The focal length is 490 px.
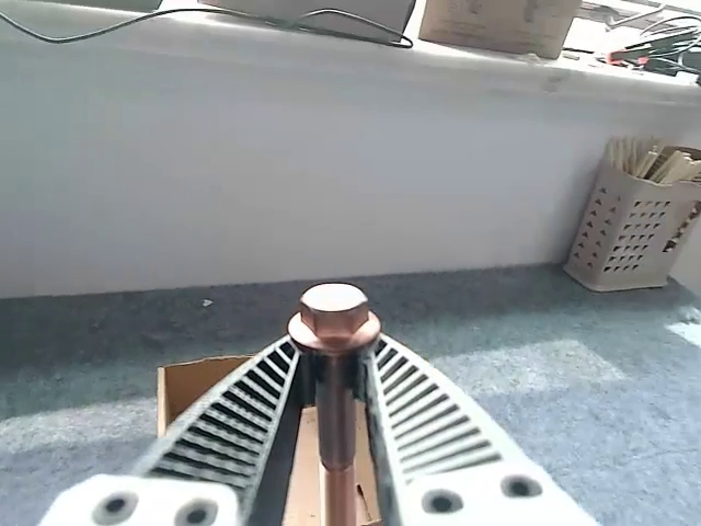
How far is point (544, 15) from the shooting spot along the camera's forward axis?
0.527 metres

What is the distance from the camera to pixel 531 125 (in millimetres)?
579

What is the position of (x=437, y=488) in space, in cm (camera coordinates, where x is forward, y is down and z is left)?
(7.5, 3.4, -1.3)

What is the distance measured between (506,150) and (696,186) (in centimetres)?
24.9

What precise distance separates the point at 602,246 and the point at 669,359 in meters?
0.162

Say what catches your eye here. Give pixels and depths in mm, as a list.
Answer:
- bolt [334, 327]: 116 mm
- box [181, 384]: 368 mm

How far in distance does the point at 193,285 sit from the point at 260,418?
46.5 centimetres

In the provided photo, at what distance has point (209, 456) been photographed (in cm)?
8.7

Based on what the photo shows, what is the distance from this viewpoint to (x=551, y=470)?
15.41 inches

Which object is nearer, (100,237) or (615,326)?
(100,237)

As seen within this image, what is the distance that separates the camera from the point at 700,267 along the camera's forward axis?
0.801 metres

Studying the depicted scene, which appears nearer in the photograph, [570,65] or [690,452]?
[690,452]

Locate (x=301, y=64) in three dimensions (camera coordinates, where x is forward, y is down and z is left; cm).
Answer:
(44.7, -17.9, 4.4)

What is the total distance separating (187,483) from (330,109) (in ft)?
1.488

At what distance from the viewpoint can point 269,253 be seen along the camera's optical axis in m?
0.548

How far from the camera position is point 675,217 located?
637 mm

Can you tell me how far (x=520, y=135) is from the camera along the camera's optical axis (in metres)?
0.581

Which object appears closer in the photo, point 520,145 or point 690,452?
point 690,452
